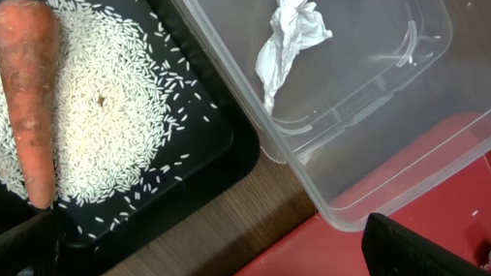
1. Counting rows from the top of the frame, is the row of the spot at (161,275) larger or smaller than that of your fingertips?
larger
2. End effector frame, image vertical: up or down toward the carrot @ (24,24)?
up
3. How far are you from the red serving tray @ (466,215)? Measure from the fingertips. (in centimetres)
about 33.7 cm
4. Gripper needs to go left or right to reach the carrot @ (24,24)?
left
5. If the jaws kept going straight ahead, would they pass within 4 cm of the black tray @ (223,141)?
no
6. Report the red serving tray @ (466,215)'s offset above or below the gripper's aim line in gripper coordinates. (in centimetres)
15.0 cm down
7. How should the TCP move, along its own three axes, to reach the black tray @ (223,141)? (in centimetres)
0.8 cm right, 5.8 cm down, 15.1 cm forward
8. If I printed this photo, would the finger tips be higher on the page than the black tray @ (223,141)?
no
